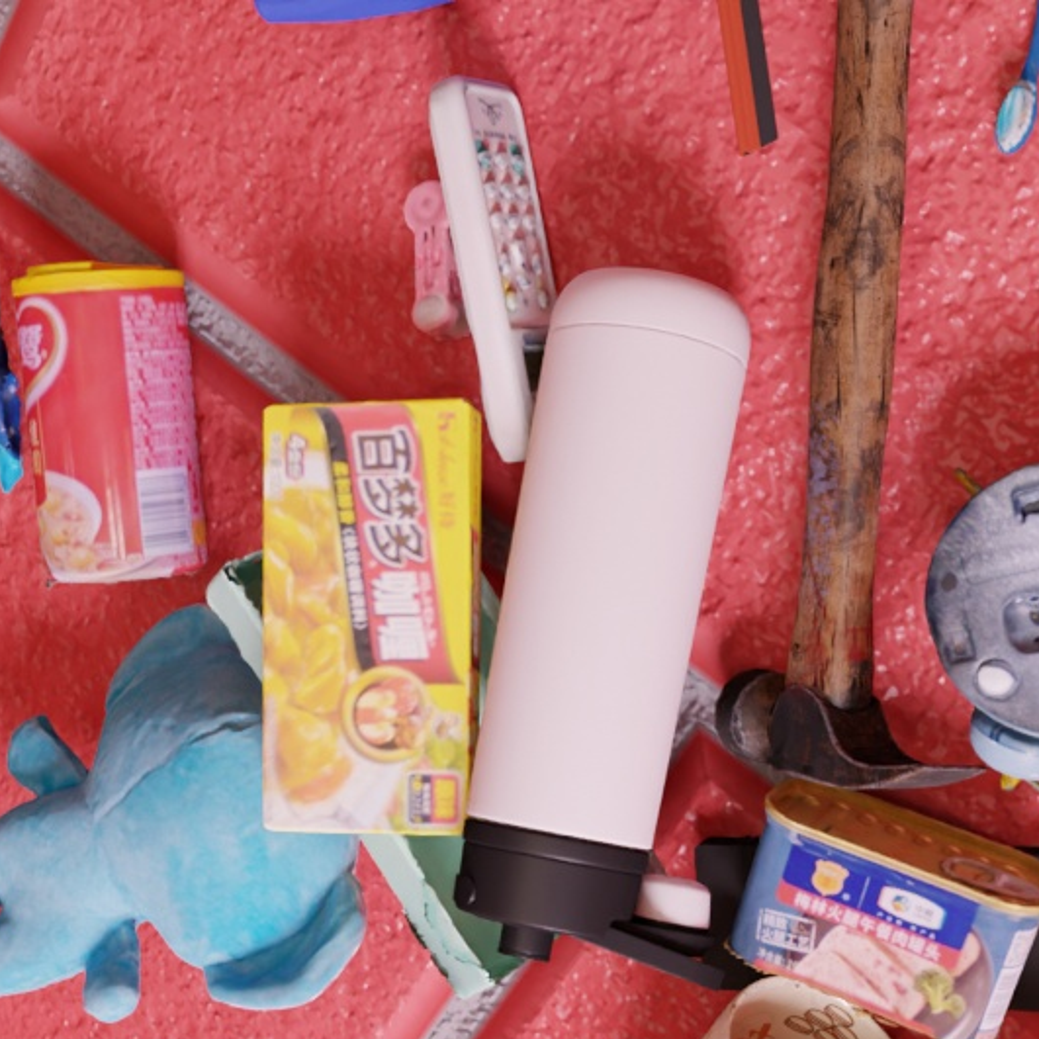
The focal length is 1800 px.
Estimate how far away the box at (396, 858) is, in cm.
66.5
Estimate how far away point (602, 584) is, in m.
0.58
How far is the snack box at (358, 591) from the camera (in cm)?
63.6
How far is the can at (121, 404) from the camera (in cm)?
71.4
